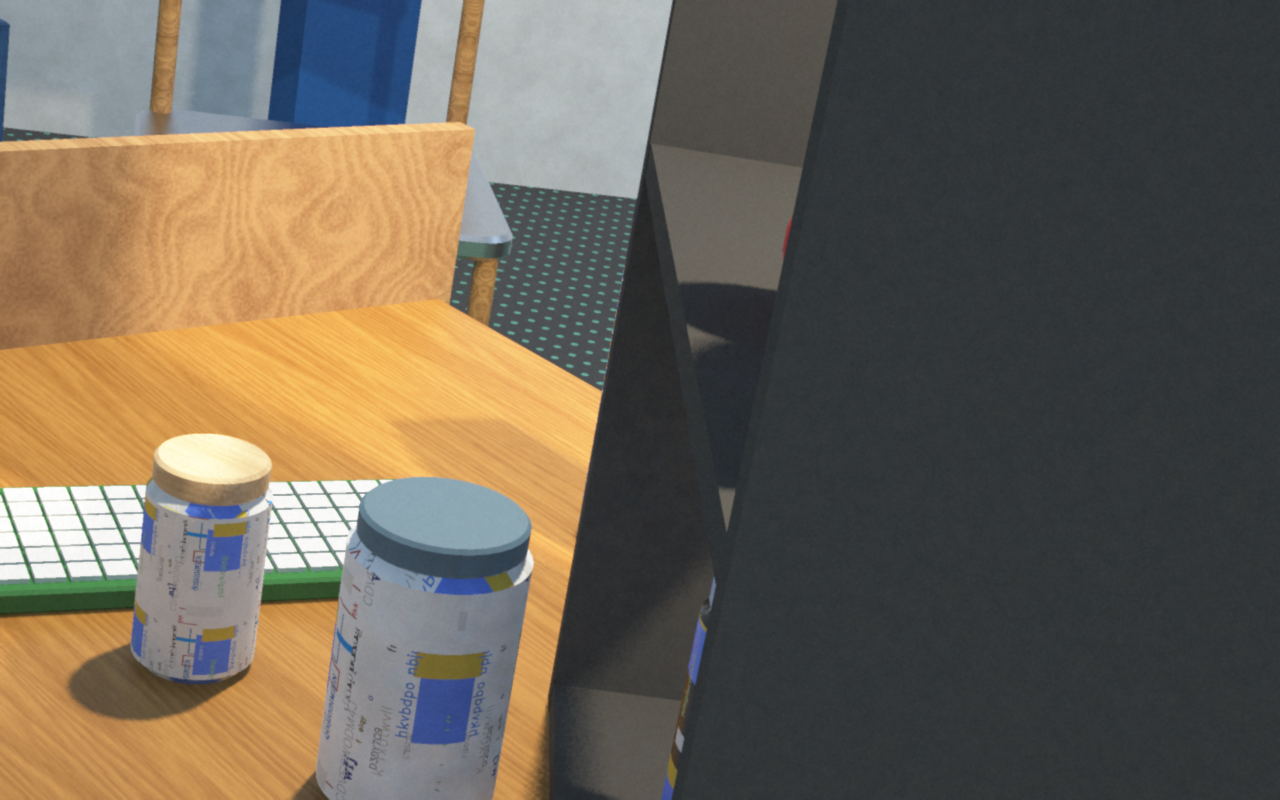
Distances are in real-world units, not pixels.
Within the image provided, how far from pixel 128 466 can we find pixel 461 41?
1481 mm

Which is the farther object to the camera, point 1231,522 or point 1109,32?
point 1231,522

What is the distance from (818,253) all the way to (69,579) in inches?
27.24

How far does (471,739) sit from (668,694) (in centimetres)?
16.8

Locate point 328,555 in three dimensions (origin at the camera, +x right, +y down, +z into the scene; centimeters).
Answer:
(-17.9, 8.9, 118.1)

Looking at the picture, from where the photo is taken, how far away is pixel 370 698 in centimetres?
94.0

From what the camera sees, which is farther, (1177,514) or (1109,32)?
(1177,514)

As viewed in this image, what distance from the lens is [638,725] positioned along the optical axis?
1063 mm

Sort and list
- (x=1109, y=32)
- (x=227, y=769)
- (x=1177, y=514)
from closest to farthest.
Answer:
(x=1109, y=32), (x=1177, y=514), (x=227, y=769)

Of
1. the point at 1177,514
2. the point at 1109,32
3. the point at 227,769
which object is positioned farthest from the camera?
the point at 227,769

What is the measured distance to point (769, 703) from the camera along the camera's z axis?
0.577 metres

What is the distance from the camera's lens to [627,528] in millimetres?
1057

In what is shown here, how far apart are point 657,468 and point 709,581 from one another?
7.0cm

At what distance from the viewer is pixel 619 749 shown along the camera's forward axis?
3.405 feet

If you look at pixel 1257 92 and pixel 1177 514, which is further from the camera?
pixel 1177 514

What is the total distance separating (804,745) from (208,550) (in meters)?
0.514

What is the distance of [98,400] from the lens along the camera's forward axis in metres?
1.372

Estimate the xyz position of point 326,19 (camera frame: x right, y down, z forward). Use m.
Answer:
(-0.448, -0.543, 2.940)

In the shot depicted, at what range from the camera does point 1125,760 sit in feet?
1.931

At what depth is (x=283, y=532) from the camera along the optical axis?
1.199 m

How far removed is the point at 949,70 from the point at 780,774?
205mm

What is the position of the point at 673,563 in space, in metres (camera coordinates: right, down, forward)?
(0.017, 0.085, 1.065)

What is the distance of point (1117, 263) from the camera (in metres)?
0.533
